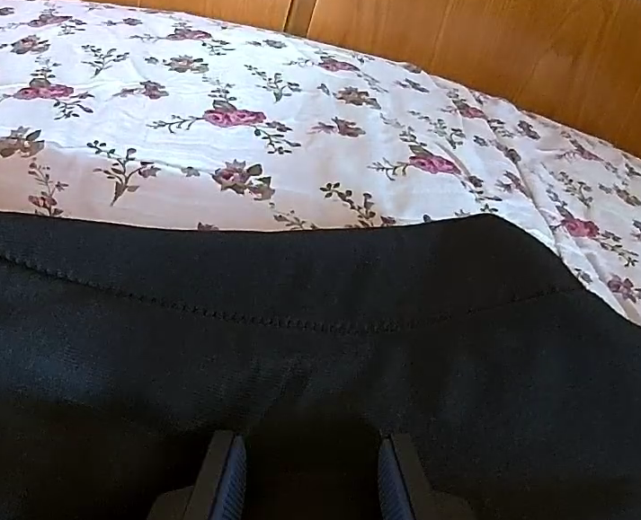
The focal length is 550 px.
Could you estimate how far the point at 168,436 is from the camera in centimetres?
11.5

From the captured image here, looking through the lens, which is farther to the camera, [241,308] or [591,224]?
[591,224]

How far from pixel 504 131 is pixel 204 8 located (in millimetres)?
260

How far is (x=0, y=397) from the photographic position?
10.6 cm

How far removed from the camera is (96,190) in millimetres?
197

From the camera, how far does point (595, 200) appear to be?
311 mm

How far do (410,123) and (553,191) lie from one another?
93 millimetres

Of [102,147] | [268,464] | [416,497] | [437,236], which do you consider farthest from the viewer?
[102,147]

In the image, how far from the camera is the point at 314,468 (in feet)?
0.398

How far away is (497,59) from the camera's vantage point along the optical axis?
0.436m

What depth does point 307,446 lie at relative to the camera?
0.124 metres

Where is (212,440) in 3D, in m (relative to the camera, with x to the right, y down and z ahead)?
(-0.022, 0.037, 0.108)

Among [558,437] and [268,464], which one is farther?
[558,437]

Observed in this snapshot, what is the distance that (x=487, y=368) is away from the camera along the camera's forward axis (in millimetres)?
151

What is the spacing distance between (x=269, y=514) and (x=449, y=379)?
2.46 inches

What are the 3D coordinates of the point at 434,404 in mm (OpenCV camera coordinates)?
(30, 38, 139)

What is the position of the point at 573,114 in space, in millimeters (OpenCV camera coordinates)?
(234, -138, 461)

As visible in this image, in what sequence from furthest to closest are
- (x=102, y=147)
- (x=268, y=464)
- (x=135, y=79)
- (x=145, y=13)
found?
(x=145, y=13) → (x=135, y=79) → (x=102, y=147) → (x=268, y=464)

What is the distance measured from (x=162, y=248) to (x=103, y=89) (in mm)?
157

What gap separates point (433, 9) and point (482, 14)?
0.136 feet

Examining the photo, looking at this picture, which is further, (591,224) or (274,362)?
(591,224)

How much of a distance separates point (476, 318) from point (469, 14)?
34.3 centimetres

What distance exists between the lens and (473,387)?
145mm
